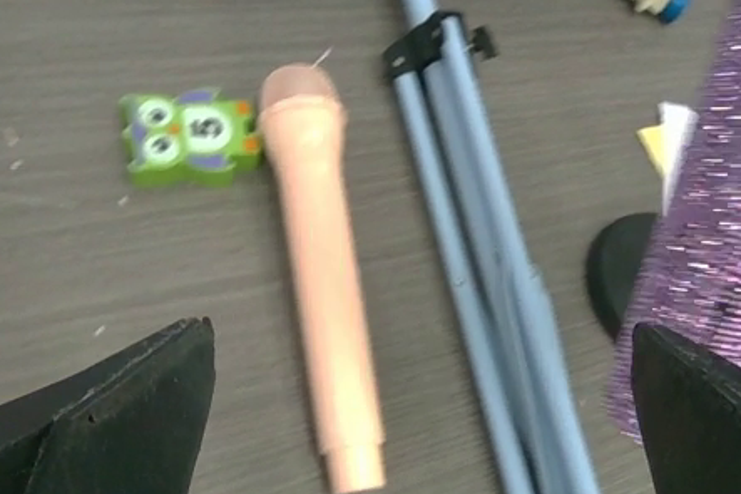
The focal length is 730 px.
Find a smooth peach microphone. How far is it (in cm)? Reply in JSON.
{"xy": [325, 298], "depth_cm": 35.9}
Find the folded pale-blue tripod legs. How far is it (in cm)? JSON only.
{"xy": [485, 313], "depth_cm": 40.7}
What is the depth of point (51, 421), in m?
0.089
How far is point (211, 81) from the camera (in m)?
0.432
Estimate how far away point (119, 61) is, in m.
0.418
